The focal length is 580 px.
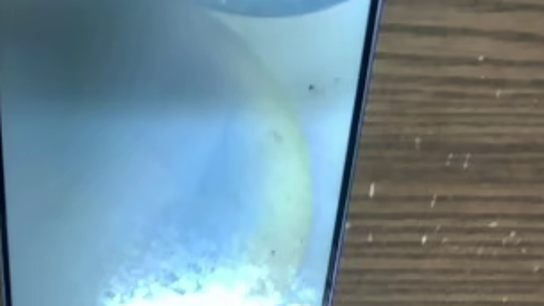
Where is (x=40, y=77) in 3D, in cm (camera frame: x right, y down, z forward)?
(-4.5, -1.5, 10.8)

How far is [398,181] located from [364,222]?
1.2 centimetres

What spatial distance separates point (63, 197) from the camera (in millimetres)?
116

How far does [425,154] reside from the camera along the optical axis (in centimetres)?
14.1

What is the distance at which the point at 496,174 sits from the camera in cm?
14.7

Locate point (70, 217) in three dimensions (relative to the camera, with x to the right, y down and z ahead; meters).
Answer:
(-0.042, 0.013, 0.117)

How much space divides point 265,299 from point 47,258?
51 millimetres

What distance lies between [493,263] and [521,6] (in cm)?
6.1

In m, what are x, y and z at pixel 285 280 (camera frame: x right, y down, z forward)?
(0.003, 0.029, 0.134)

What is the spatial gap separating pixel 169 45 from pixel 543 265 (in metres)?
0.110

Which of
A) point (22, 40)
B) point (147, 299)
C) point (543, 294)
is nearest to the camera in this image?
point (22, 40)

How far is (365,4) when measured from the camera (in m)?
0.120

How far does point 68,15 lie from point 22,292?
0.061m

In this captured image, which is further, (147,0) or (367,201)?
(367,201)

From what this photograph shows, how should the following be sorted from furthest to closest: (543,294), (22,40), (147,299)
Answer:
(543,294)
(147,299)
(22,40)

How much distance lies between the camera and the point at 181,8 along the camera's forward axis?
0.110 meters

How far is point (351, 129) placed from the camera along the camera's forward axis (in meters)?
0.127

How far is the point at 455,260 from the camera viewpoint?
152mm

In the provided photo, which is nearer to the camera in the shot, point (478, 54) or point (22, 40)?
point (22, 40)

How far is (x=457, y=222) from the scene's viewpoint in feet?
0.489

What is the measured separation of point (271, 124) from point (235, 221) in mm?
22

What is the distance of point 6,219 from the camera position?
0.115m
